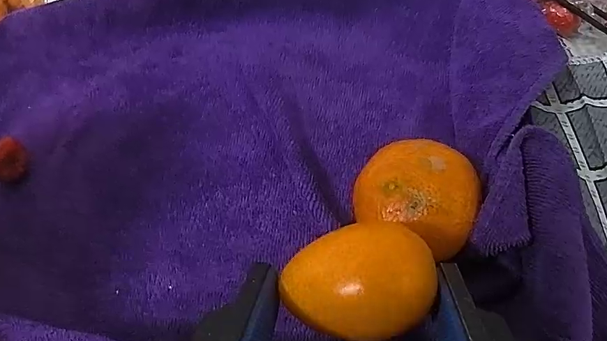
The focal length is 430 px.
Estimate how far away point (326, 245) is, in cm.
10.4
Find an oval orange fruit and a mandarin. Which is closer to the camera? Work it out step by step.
Oval orange fruit: at (361, 291), depth ≈ 9.2 cm
Mandarin: at (419, 191), depth ≈ 12.7 cm
Compare the depths: 9.2 < 12.7
Closer: oval orange fruit
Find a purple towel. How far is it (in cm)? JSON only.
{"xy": [206, 81], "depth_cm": 20.8}
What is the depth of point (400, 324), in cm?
9.3
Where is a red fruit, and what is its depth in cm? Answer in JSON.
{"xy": [8, 159], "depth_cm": 16.6}
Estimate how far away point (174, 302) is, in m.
0.141
